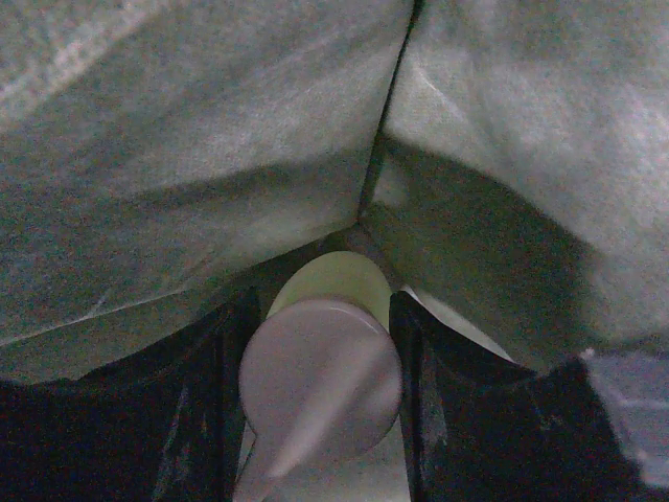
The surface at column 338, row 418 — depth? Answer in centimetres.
The camera is 11.3cm from the surface at column 338, row 418.
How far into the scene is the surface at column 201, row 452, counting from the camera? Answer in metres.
Close to 0.095m.
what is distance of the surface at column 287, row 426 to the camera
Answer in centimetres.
It's about 11.3cm away.
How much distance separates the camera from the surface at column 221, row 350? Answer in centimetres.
The camera is 11.0cm from the surface at column 221, row 350.
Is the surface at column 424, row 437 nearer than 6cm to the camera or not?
no
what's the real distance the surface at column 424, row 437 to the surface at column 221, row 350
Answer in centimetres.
I'd say 5.8cm.
